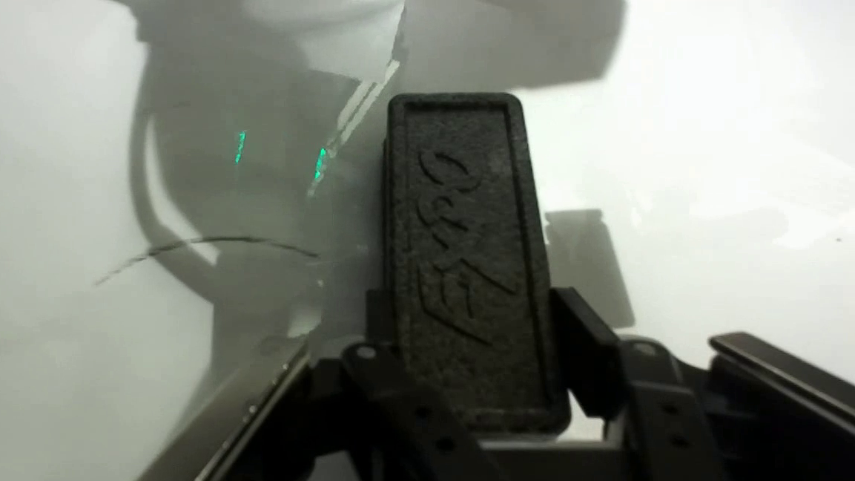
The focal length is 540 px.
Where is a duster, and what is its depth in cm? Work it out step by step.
Pixel: (477, 260)
Endpoints: (384, 277), (545, 254)
Size in pixels = √((545 − 384)² + (277 − 254)²) = 163 px
Physical size ≈ 4.7 cm
Distance from the camera = focal length × physical size ÷ size in pixels = 540 × 4.7 ÷ 163 = 15.6 cm
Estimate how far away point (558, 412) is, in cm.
13.8
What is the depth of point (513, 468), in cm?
9.1
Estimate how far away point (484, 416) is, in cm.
13.8
